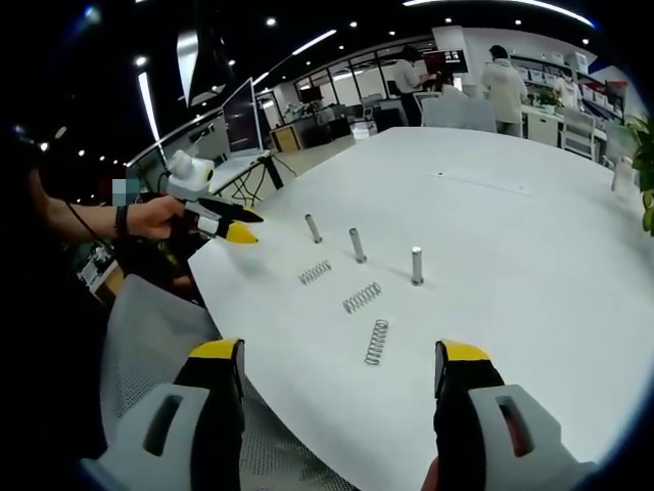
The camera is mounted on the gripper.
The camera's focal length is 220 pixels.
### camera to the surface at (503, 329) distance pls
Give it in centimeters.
Roughly 18.0 cm from the viewpoint.

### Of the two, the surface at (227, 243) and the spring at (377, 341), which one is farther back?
The surface at (227, 243) sits farther back.

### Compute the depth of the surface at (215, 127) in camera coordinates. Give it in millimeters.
About 4620 mm.

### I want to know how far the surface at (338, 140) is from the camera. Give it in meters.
Looks like 4.586 m.

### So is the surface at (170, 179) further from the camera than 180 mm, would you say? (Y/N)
Y

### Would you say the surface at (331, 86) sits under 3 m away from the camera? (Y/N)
N

